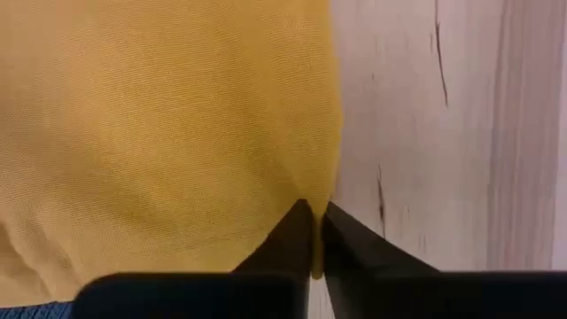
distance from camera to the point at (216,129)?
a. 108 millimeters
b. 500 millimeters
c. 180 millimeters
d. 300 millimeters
a
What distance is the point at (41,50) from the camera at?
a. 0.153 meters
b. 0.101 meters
b
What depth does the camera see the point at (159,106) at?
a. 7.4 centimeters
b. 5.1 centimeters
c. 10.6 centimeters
c
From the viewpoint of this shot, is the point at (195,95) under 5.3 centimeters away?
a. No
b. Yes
a
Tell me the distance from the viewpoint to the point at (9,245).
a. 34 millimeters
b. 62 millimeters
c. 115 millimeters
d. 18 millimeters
c
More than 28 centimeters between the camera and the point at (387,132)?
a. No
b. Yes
a
